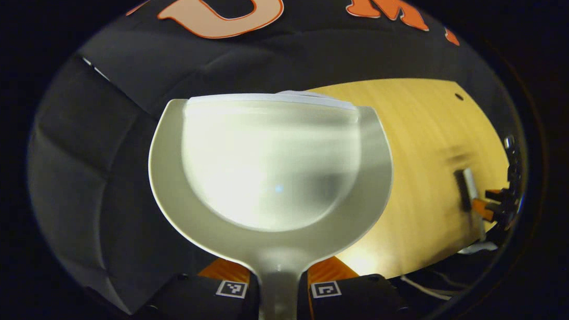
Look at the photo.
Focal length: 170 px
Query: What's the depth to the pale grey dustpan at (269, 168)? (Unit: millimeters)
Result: 144
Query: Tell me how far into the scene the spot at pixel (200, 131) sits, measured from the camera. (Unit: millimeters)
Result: 141
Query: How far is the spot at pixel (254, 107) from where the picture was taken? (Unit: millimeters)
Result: 142
